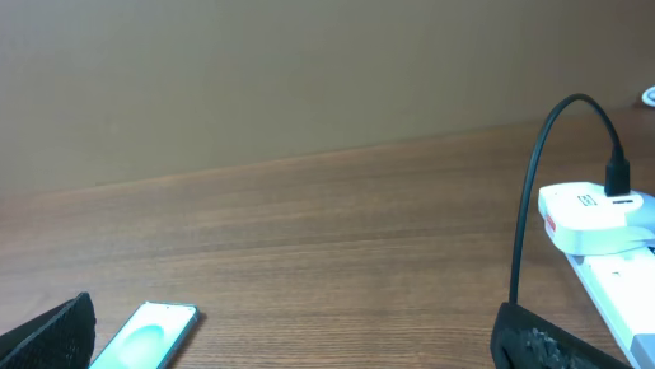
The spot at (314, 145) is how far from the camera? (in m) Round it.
About 0.65 m
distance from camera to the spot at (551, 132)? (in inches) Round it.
About 22 in
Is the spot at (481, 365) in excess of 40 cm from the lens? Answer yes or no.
No
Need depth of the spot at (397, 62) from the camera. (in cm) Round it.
About 57 cm
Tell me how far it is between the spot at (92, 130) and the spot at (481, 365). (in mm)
About 661 mm
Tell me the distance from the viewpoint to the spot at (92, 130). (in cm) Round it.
About 66 cm
